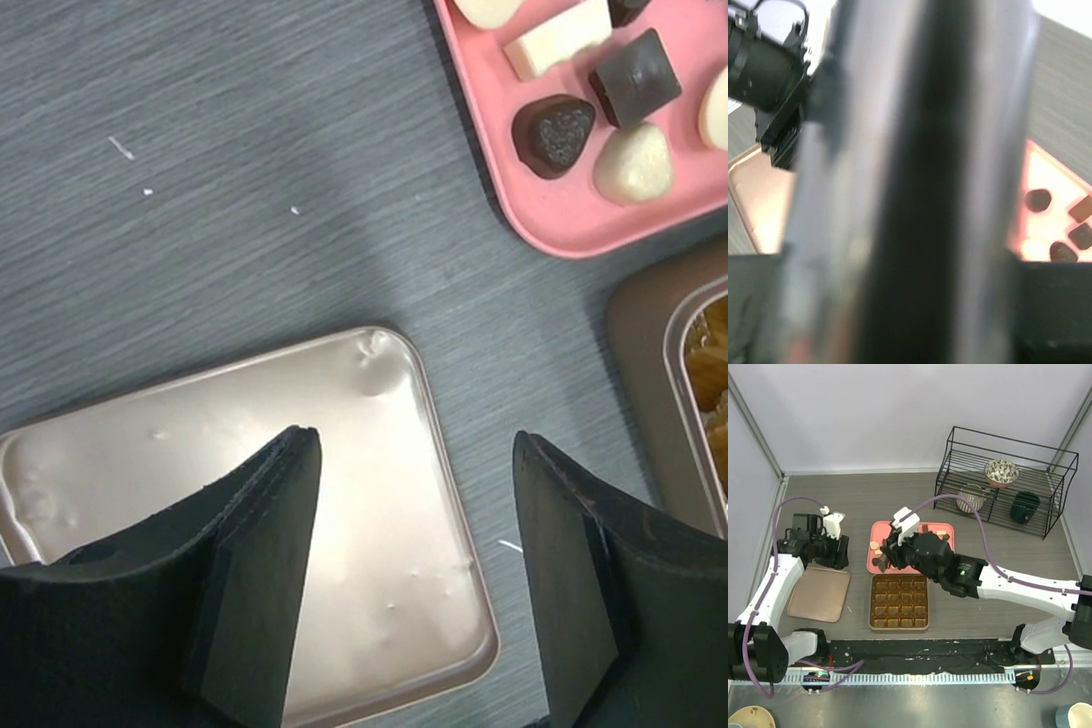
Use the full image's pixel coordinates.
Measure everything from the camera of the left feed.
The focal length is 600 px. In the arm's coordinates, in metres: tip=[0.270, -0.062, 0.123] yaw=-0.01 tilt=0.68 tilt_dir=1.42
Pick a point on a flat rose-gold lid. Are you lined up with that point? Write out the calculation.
Flat rose-gold lid: pixel (368, 523)
Going straight down, the gripper lands at: (386, 358)
Gap right in the image ≈ -0.008 m
Gap up in the image ≈ -0.077 m
Image right, in the arm's axes = (cos(yaw), sin(yaw)) = (cos(-0.01), sin(-0.01)) = (1.000, -0.010)
Image up, in the arm's axes = (-sin(yaw), cos(yaw)) = (0.010, 1.000)
Move = gap right * image right + gap up * image up = -0.008 * (1.000, -0.010) + (-0.077) * (0.010, 1.000) = (-0.009, -0.077) m
Goal = tip + move = (0.270, -0.062) + (-0.009, -0.077) = (0.261, -0.139) m
Distance to move = sqrt((-0.009)^2 + (-0.077)^2) = 0.078 m
Lined up (within 0.02 m)? 0.078 >= 0.02, so no
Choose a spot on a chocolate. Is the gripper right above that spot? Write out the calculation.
Chocolate: pixel (636, 76)
Going straight down, the gripper lands at: (386, 358)
Gap right in the image ≈ 0.094 m
Gap up in the image ≈ 0.110 m
Image right, in the arm's axes = (cos(yaw), sin(yaw)) = (cos(-0.01), sin(-0.01)) = (1.000, -0.010)
Image up, in the arm's axes = (-sin(yaw), cos(yaw)) = (0.010, 1.000)
Move = gap right * image right + gap up * image up = 0.094 * (1.000, -0.010) + 0.110 * (0.010, 1.000) = (0.095, 0.109) m
Goal = tip + move = (0.270, -0.062) + (0.095, 0.109) = (0.365, 0.047) m
Distance to move = sqrt(0.095^2 + 0.109^2) = 0.145 m
Lined up (within 0.02 m)? 0.145 >= 0.02, so no
